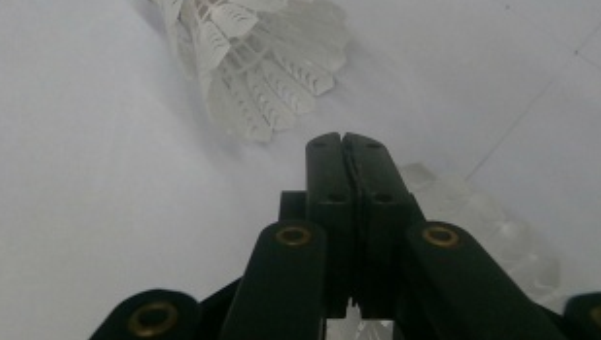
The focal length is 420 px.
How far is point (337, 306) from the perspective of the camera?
85 mm

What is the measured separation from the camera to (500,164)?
0.168 metres

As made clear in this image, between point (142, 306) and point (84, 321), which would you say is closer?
point (142, 306)

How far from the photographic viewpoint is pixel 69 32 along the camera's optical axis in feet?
0.689

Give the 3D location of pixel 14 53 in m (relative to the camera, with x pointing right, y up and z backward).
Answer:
(-0.143, 0.058, -0.210)

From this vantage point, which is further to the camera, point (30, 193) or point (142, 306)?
point (30, 193)

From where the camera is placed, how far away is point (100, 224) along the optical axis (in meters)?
0.182

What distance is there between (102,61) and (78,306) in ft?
0.368

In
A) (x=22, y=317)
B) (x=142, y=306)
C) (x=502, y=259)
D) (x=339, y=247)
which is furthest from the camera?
(x=22, y=317)

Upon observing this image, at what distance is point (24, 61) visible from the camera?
0.209 m

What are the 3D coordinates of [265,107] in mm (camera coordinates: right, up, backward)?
(-15, 28, -187)

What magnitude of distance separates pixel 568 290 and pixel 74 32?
246 millimetres

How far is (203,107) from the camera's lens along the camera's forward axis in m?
0.191

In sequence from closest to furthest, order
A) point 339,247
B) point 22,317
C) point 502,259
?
point 339,247, point 502,259, point 22,317

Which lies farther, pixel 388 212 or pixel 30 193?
pixel 30 193

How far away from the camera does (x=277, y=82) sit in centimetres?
18.9

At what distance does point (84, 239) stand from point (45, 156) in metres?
0.045

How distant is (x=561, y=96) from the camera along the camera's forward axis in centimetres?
17.2

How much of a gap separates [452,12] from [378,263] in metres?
0.149

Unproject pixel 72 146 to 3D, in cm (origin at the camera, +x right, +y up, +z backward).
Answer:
(-10.4, 1.1, -19.3)

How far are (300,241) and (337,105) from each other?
11.8cm

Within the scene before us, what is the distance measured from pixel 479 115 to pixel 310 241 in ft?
0.424

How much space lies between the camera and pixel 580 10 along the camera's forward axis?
0.181m
